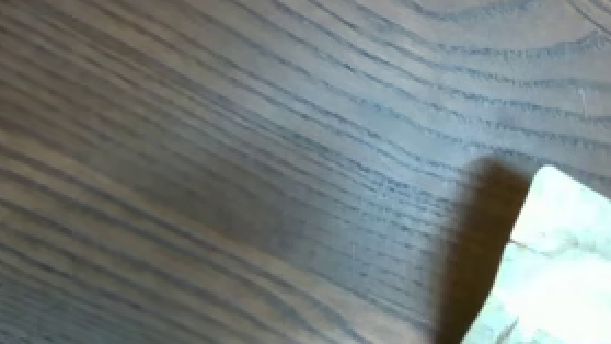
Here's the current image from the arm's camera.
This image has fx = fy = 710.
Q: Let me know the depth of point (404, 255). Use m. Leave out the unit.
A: 0.246
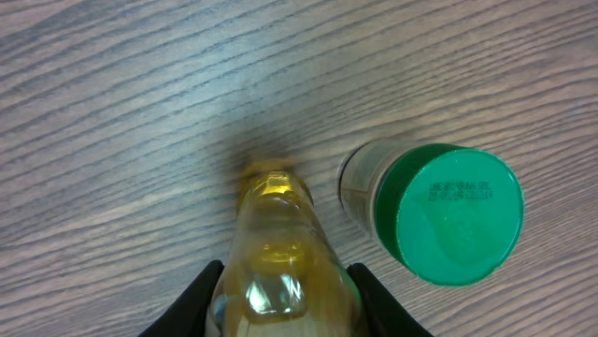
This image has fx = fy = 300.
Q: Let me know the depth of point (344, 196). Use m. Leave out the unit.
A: 0.198
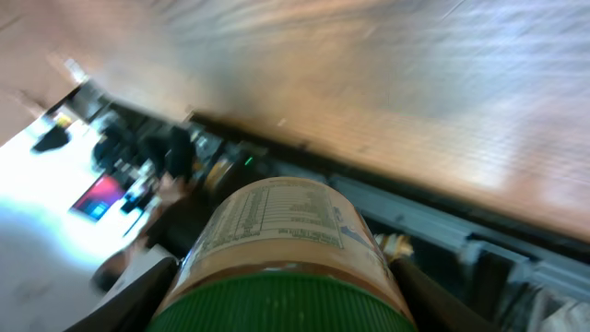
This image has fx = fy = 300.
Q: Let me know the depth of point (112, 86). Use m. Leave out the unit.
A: 0.608
